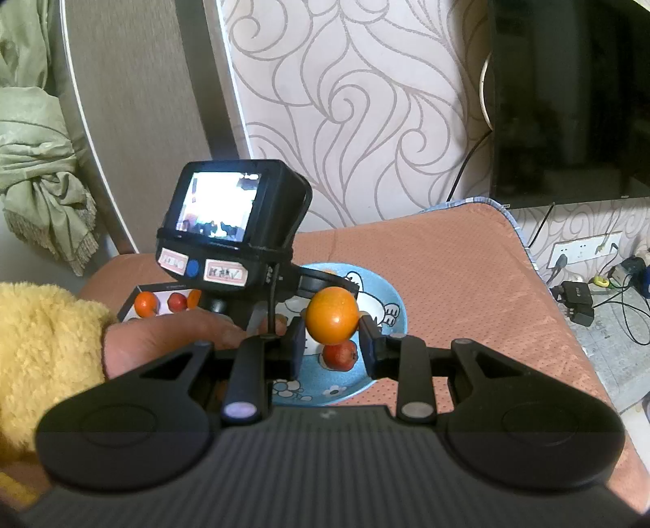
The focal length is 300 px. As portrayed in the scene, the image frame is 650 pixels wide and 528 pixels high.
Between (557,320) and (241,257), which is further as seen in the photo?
(557,320)

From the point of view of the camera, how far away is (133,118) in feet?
1.484

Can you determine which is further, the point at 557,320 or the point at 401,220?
the point at 401,220

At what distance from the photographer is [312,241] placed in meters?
0.510

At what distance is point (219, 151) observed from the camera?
0.493 meters

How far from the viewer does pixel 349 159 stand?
1.875ft

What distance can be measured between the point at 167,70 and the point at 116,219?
0.357 metres

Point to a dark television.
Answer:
[569, 102]

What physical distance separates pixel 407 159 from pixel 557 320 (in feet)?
1.338

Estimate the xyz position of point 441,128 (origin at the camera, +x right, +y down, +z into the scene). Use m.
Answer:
(0.219, -0.237, 0.530)

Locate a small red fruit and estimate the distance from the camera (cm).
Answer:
(340,354), 27.8 cm

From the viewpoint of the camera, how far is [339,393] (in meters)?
0.258

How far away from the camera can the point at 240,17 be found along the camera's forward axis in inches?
15.95

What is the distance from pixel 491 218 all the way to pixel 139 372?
0.563m

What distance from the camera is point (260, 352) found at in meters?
0.084

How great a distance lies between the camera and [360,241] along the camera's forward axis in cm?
49.2

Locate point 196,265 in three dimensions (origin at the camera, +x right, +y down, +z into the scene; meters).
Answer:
(-0.077, 0.009, 0.163)

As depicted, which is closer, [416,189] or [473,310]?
[473,310]

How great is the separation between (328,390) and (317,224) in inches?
16.89
